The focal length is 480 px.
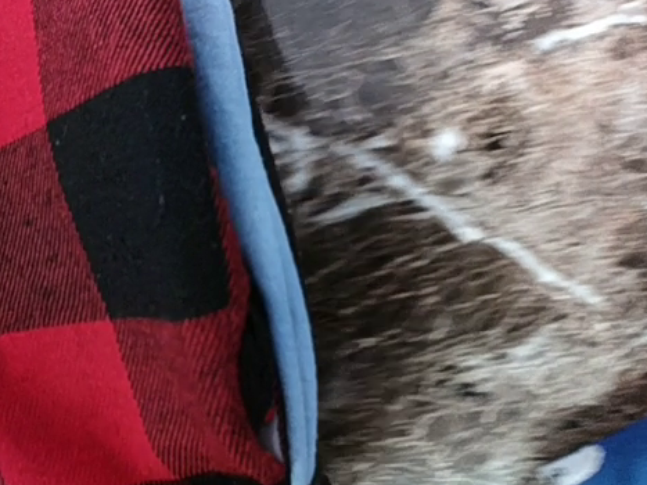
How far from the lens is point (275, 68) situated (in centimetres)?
13.2

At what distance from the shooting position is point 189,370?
0.071 meters

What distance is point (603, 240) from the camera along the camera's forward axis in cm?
11.5

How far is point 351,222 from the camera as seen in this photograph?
0.128 metres

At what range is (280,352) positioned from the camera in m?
0.079

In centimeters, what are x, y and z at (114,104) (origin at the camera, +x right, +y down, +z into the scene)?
(-3.2, -2.2, 6.7)

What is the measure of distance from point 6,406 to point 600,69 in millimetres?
168

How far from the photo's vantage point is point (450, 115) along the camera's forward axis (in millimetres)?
123

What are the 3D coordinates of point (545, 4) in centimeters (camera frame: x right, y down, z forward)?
(6.6, -6.9, 11.8)

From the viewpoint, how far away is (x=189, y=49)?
71 millimetres

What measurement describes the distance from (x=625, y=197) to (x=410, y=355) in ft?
0.245

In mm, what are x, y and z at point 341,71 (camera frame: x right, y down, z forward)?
(6, -48, 129)

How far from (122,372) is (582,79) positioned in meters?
0.135

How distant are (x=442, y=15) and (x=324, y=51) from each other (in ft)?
0.118

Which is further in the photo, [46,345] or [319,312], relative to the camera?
[319,312]

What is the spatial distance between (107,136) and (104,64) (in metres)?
0.012

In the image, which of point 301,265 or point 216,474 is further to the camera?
point 301,265

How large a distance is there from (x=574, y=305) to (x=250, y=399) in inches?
3.57

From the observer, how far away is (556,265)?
0.118m

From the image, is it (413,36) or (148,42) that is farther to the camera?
(413,36)

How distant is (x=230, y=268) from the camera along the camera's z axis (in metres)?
0.074
